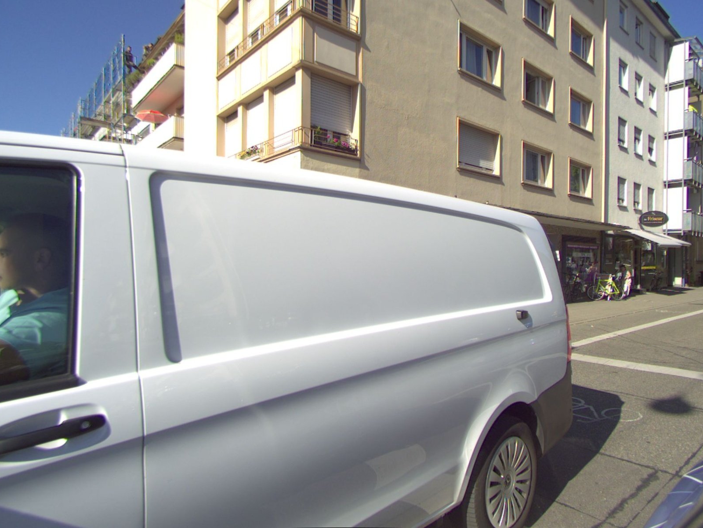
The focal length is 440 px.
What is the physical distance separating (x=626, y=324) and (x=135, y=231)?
1249 cm

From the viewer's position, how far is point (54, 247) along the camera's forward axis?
1380mm

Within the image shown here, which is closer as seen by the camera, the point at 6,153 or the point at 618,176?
the point at 6,153

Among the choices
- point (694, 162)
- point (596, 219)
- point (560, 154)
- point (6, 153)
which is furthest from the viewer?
point (694, 162)

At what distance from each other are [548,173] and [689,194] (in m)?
14.2

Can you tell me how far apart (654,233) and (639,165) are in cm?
398

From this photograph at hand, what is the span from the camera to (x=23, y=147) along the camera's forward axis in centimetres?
108

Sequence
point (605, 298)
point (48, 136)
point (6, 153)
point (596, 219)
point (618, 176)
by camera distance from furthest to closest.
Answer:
point (618, 176)
point (596, 219)
point (605, 298)
point (48, 136)
point (6, 153)

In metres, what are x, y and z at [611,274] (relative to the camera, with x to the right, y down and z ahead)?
(10.96, 0.42, 18.48)

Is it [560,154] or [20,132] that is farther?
[560,154]

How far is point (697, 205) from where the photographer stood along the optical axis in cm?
2707

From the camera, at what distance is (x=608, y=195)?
780 inches

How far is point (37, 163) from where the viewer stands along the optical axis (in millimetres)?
1147

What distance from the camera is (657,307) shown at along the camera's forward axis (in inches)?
606

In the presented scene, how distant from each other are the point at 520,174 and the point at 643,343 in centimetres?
791

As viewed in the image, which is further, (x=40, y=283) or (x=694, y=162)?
(x=694, y=162)

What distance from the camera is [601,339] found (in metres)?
8.67

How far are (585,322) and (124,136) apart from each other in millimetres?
12323

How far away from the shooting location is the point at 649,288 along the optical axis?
2271 centimetres

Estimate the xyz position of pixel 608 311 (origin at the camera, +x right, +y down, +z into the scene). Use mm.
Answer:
(8119, 1447, 13873)

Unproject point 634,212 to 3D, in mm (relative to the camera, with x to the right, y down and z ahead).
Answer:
(14228, -2515, 22061)

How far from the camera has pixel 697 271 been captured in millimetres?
30152

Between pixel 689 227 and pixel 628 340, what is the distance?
2138 centimetres
